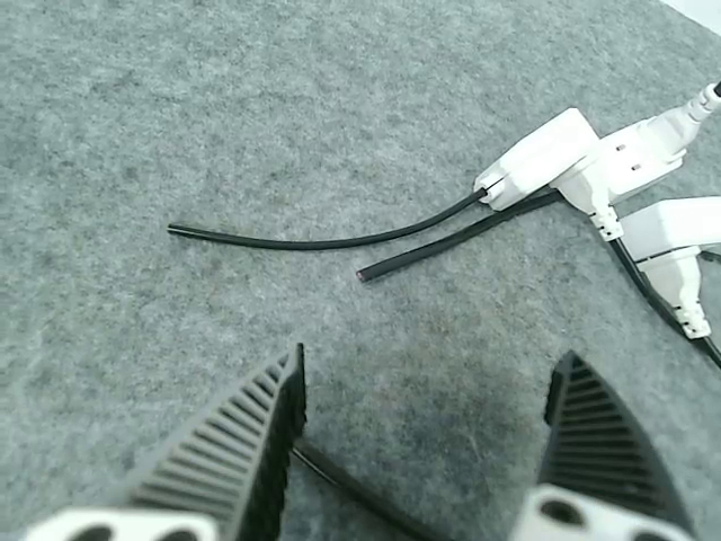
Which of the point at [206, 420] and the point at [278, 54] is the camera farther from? The point at [278, 54]
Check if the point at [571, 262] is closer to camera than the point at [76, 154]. No
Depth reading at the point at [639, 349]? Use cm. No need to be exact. 22 cm
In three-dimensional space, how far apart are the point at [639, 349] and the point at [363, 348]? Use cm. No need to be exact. 12 cm
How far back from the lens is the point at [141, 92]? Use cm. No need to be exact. 21 cm
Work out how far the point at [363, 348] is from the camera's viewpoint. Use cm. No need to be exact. 18 cm
